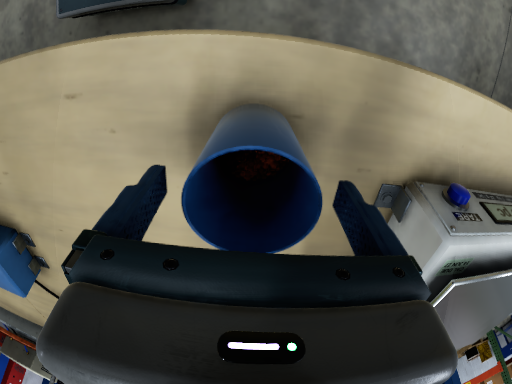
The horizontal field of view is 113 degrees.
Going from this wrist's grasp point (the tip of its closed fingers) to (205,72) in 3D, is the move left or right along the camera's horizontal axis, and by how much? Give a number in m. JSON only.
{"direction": "left", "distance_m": 0.034}

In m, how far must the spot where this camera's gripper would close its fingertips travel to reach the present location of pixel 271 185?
0.038

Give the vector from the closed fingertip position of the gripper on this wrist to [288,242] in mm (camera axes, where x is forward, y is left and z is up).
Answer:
(-12, -22, -34)

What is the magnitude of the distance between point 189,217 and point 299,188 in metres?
0.073

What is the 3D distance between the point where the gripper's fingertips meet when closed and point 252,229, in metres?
0.029

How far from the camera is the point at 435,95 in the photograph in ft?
0.562

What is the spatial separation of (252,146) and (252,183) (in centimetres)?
9.5

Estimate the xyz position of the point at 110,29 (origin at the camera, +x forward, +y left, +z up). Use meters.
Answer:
(0.823, 0.616, 0.688)

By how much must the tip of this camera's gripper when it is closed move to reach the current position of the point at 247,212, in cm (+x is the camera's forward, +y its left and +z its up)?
(1.7, 0.4, -1.8)

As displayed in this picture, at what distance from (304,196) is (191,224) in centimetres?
7.0

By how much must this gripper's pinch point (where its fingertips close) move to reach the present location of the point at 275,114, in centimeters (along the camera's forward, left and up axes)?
(0.6, -1.6, 4.9)

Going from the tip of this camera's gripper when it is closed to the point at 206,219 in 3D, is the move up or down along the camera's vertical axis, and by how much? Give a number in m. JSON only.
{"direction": "down", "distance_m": 0.021}

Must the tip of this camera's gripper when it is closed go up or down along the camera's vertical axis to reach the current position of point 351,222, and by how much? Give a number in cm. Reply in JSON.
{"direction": "down", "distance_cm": 2.1}

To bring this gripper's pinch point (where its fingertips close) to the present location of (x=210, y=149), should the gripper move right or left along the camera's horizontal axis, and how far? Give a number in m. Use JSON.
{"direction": "left", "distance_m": 0.020}

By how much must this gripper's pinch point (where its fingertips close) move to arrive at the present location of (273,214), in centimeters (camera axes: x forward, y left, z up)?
(1.2, -1.4, -1.9)

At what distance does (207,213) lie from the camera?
0.159 meters

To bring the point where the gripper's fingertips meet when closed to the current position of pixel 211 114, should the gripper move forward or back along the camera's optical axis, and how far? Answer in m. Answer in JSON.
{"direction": "forward", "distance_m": 0.025}

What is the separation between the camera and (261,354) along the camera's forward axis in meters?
0.047

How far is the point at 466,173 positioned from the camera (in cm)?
21.6

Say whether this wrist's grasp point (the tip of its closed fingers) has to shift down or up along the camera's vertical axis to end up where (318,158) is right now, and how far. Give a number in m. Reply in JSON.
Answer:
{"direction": "up", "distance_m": 0.024}
